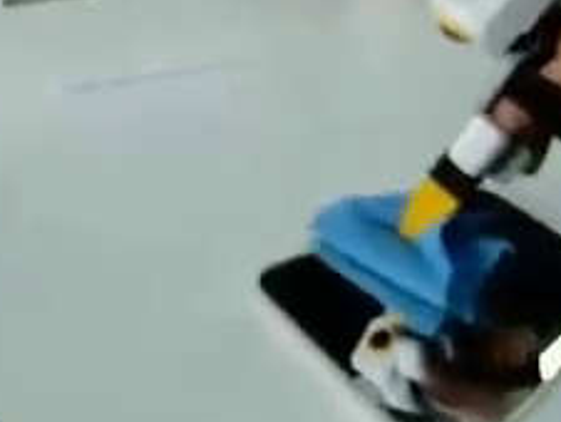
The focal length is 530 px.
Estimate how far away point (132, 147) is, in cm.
45.8
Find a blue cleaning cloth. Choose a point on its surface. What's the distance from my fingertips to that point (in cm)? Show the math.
Where the fingertips would meet: pixel (278, 406), depth ≈ 12.4 cm
Blue cleaning cloth: pixel (428, 279), depth ≈ 30.0 cm
Ahead = object depth − fingertip depth = 30.0 − 12.4 = 17.6 cm
Right of the fingertips ≈ 8.4 cm
Down from the fingertips ≈ -0.6 cm
Straight-line distance = √(ahead² + right² + down²) = √(17.6² + 8.4² + (-0.6)²) = 19.5 cm
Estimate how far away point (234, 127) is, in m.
0.505
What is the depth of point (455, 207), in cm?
30.4
